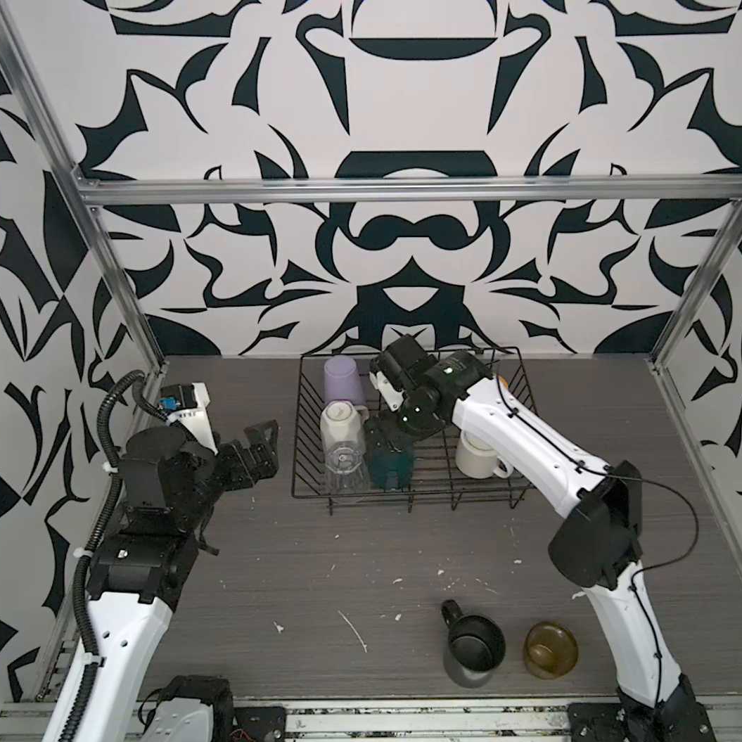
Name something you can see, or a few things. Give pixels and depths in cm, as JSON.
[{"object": "clear glass cup", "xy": [345, 474], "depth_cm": 92.2}, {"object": "olive green glass cup", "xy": [551, 650], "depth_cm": 82.0}, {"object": "black mug", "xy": [477, 643], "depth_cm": 83.1}]
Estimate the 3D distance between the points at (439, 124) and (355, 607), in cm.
81.1
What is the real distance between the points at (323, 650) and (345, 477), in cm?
27.7
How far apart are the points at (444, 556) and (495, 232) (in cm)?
62.6
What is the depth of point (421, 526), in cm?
96.9
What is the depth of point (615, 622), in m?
0.61
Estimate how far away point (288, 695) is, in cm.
79.2
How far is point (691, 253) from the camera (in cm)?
106.5
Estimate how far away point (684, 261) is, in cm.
108.4
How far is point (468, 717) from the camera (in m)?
0.78
